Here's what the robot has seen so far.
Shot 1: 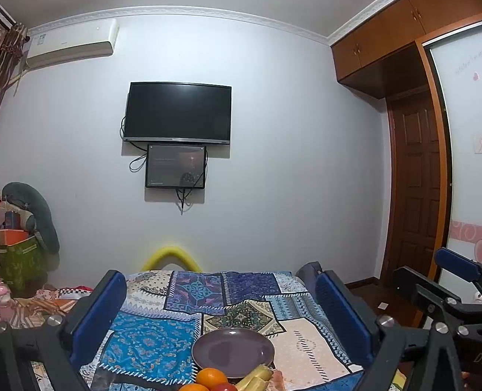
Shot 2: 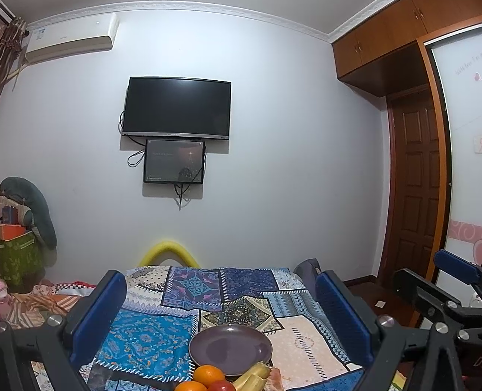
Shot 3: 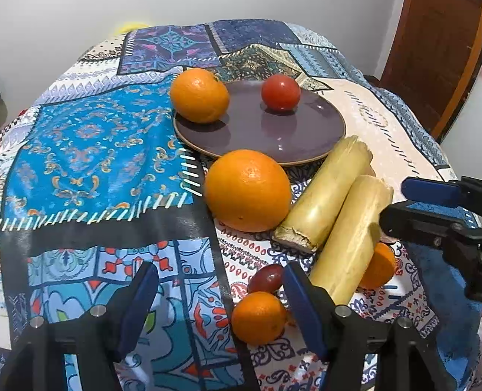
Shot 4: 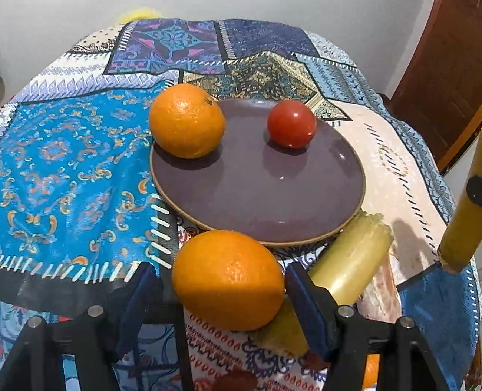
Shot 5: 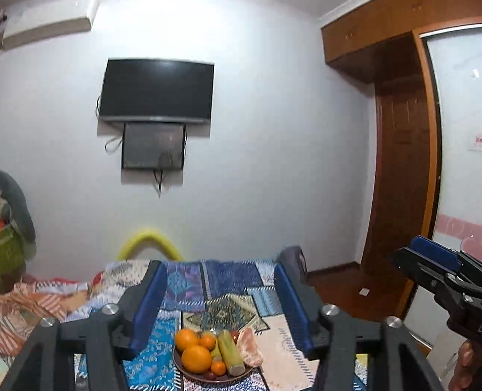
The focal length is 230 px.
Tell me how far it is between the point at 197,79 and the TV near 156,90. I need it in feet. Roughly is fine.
1 foot
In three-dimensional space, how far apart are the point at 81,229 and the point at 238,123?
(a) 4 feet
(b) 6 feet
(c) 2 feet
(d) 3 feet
(a)
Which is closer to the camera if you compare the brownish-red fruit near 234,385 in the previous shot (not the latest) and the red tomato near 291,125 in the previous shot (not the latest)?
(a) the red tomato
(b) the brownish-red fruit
(b)
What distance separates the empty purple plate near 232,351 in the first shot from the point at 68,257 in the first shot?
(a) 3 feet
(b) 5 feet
(b)
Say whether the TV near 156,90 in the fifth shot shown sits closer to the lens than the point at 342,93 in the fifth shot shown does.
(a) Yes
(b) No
(a)
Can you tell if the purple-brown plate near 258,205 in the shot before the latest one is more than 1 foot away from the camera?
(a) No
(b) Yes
(a)
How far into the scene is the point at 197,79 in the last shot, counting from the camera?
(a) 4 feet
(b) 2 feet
(a)
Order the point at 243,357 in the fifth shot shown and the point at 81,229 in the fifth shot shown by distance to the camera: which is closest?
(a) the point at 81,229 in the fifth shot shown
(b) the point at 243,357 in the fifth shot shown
(b)
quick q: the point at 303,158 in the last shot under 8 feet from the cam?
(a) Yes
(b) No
(a)
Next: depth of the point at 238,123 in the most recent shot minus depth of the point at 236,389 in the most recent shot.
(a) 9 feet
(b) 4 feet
(b)
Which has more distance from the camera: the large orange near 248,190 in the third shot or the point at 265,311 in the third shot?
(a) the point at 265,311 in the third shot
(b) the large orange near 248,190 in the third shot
(b)
